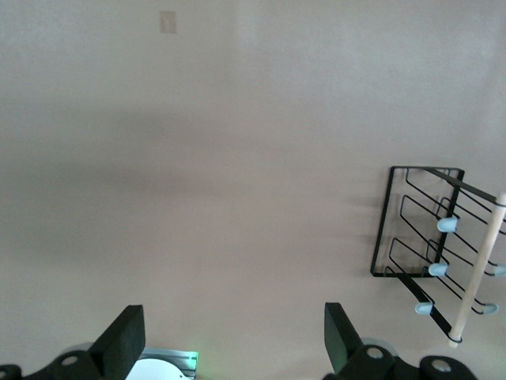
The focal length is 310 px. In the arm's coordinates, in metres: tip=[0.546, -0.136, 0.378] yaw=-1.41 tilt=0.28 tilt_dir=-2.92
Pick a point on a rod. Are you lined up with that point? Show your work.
Rod: at (466, 300)
Spot straight below the gripper: (244, 149)
Error right in the picture ≈ 0.315 m
Error up in the picture ≈ -0.190 m
Picture right, in the arm's axes = (cos(yaw), sin(yaw)) = (cos(-1.41), sin(-1.41)) = (0.160, -0.987)
Picture up, in the arm's axes = (-sin(yaw), cos(yaw)) = (0.987, 0.160)
Move = error right × picture right + error up × picture up = 0.315 × (0.160, -0.987) + (-0.190) × (0.987, 0.160) = (-0.137, -0.341) m
Goal = tip + move = (0.546, -0.136) + (-0.137, -0.341) = (0.409, -0.477) m
Distance to move = √((-0.137)² + (-0.341)²) = 0.367 m
Lined up (within 0.02 m)? 0.367 ≥ 0.02, so no
